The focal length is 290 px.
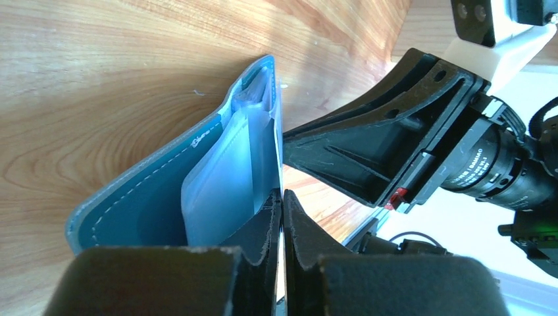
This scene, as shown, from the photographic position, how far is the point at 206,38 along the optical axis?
140 millimetres

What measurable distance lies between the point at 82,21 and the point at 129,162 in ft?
0.180

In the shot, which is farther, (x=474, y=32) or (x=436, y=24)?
(x=436, y=24)

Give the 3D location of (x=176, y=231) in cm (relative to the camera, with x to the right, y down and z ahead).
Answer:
(-4.5, 2.9, 11.8)

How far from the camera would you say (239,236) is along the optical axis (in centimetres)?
8.5

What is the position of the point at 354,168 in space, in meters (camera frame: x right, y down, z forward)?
(0.049, 0.006, 0.198)

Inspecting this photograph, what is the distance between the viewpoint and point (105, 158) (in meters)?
0.113

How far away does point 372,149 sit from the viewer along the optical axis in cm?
18.9

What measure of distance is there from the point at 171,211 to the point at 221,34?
0.307 ft

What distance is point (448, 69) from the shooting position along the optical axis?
15.9 cm

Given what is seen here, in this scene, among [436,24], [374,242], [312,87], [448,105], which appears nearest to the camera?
[448,105]

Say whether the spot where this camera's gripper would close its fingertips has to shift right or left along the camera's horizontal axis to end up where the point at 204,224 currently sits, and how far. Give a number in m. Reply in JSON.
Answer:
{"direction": "left", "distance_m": 0.032}

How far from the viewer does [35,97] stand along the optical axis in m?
0.090

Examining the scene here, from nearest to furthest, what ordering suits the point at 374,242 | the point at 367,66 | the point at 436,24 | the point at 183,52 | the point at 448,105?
the point at 183,52 < the point at 448,105 < the point at 367,66 < the point at 436,24 < the point at 374,242

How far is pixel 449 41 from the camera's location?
1.311 ft

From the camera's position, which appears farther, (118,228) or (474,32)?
(474,32)

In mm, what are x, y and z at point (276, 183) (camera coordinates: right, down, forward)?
(-4, 11, 141)

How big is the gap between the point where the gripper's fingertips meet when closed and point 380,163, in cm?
8.2

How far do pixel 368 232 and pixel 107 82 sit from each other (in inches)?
19.91

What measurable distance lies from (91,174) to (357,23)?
0.921ft

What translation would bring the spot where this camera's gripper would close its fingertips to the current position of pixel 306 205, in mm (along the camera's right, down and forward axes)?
(25, 29, 149)

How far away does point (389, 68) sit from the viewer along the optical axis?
1.443 ft

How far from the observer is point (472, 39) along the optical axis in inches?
7.17

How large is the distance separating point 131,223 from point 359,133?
0.138 meters

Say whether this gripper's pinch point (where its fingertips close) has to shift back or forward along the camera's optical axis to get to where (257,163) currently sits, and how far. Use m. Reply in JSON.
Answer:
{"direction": "back", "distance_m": 0.018}

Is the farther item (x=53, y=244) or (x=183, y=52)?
(x=183, y=52)

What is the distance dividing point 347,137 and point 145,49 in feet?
0.407
